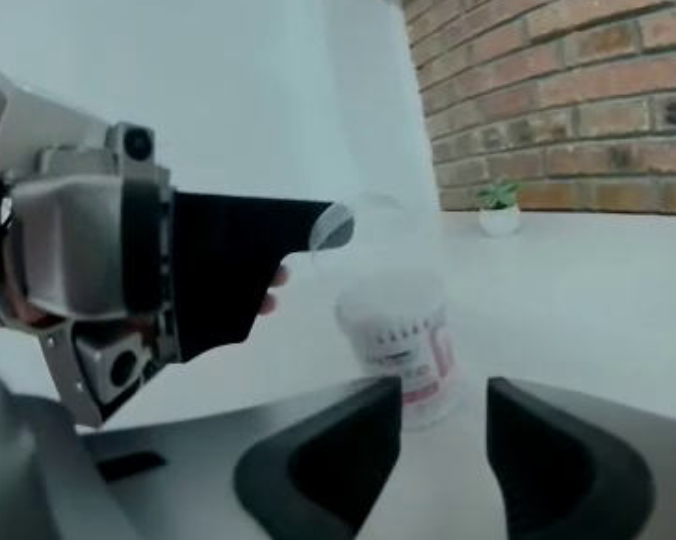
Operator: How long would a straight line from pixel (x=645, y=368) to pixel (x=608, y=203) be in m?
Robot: 0.332 m
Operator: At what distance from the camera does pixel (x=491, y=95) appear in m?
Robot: 0.399 m
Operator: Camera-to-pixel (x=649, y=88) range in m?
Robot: 0.164 m
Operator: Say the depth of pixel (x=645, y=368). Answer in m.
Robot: 0.097 m
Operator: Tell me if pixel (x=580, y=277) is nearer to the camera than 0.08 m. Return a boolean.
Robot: false
